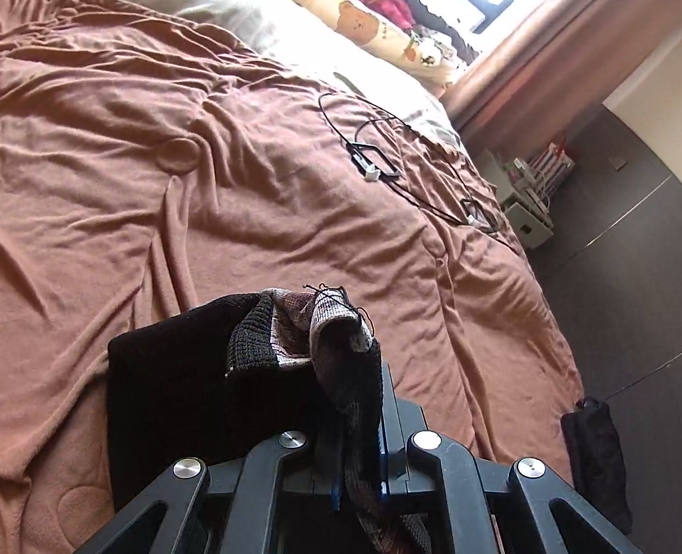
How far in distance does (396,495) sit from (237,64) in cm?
65.0

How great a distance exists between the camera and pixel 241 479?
0.063 meters

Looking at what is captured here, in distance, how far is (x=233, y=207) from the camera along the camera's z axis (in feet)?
1.137

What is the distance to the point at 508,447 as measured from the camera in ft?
1.206

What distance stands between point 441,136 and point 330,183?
0.559 m

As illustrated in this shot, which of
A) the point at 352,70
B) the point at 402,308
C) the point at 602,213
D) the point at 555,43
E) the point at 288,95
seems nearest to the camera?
the point at 402,308

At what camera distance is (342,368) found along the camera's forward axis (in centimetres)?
8.5

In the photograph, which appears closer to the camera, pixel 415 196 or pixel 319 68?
pixel 415 196

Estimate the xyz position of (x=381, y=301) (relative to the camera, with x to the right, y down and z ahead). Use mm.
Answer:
(49, 29, 404)

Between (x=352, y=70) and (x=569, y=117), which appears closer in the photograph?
(x=352, y=70)

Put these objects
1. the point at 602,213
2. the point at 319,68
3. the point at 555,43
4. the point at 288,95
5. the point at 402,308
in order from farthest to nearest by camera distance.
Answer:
the point at 602,213 → the point at 555,43 → the point at 319,68 → the point at 288,95 → the point at 402,308

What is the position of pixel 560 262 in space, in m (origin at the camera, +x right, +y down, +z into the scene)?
(1.087, -0.076, 1.444)

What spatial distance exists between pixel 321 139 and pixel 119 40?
412 mm

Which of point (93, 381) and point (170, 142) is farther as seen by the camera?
point (170, 142)

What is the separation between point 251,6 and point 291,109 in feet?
1.265

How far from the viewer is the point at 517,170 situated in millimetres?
1319

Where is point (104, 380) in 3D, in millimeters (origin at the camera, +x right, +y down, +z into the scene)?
(-169, 72, 192)

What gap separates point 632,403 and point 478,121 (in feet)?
4.683

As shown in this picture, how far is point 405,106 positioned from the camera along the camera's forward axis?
0.865 meters

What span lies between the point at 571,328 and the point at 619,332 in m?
0.255

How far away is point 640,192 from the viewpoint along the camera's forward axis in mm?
1097

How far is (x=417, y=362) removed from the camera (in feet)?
1.232

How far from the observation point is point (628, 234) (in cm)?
114.3
